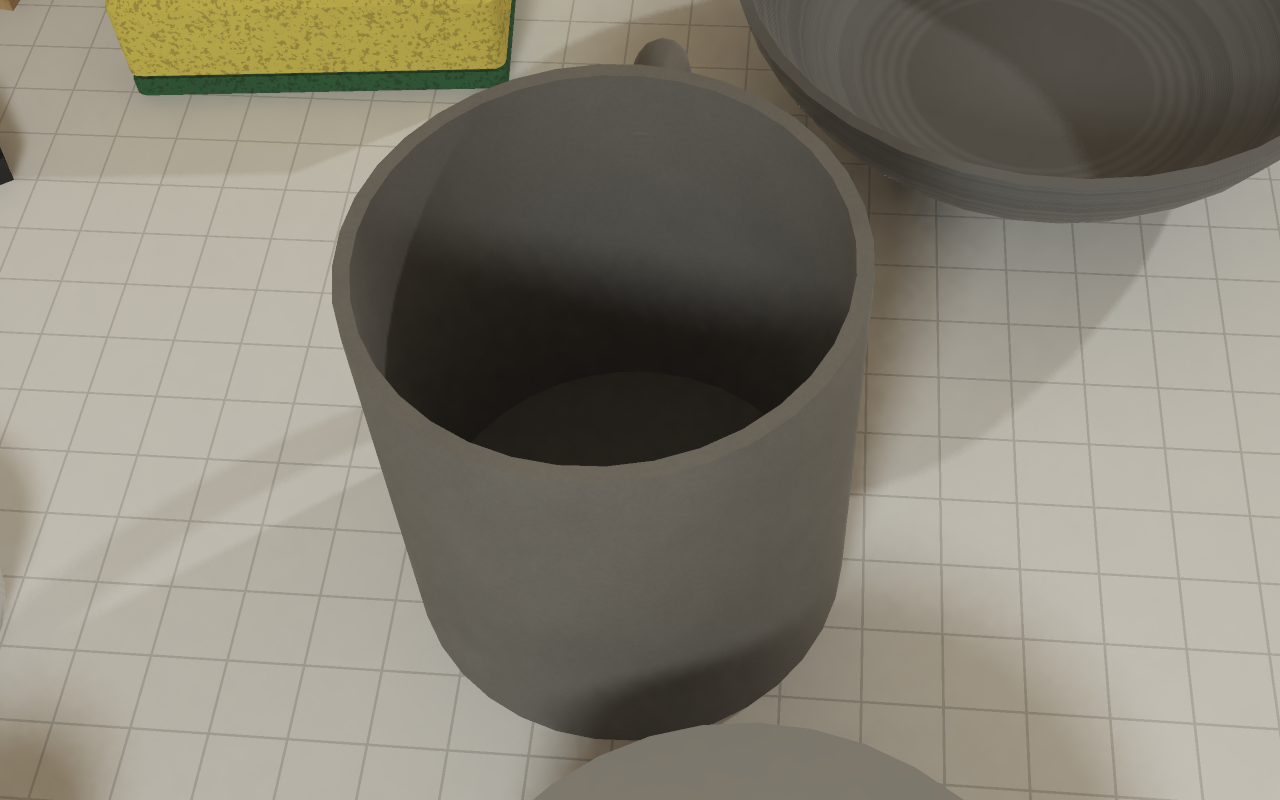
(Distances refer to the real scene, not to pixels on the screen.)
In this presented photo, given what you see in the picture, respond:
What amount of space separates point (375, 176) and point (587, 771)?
0.109 meters

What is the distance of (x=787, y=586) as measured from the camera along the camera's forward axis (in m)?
0.305

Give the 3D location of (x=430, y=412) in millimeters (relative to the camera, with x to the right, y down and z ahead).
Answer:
(-44, 3, 344)

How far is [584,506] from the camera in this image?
0.850 ft

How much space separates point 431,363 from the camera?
337mm

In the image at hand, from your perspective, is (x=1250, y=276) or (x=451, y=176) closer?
(x=451, y=176)

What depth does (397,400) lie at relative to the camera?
264 millimetres

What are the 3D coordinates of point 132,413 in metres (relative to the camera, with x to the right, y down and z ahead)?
(-0.118, 0.003, 0.383)

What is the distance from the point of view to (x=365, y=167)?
42.6 centimetres

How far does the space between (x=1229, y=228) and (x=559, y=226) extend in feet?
0.566

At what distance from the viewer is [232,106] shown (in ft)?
1.445

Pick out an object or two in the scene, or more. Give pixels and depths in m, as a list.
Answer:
- mug (612, 344): 0.371 m

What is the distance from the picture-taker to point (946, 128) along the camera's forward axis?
0.419 metres

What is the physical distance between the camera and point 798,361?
34.2 cm

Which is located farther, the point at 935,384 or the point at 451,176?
the point at 935,384

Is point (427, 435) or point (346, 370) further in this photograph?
point (346, 370)

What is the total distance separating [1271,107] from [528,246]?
7.46 inches

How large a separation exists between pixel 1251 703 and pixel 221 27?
29.2cm
